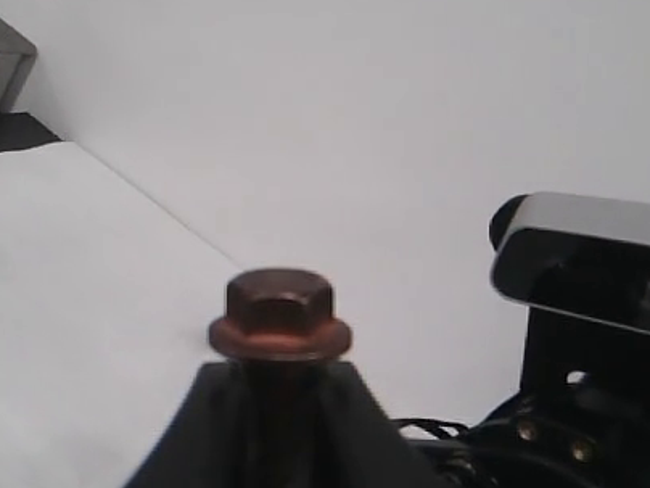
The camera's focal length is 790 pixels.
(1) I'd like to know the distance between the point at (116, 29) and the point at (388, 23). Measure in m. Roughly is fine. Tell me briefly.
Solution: It comes to 0.27 meters.
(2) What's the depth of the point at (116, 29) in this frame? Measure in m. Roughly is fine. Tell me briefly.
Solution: The depth is 0.76 meters.
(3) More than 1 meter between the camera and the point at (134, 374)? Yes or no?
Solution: No
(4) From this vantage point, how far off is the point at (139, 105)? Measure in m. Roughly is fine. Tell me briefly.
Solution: Roughly 0.77 meters from the viewpoint.
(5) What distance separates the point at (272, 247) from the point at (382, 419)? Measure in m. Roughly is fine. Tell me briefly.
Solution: Roughly 0.67 meters in a straight line.
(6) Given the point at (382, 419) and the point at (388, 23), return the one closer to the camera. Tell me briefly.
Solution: The point at (382, 419) is nearer the lens.
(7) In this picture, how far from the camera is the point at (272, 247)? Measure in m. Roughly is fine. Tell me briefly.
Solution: The point at (272, 247) sits about 0.76 meters away.
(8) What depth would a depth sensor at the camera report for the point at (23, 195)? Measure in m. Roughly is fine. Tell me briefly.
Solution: Roughly 0.67 meters from the viewpoint.
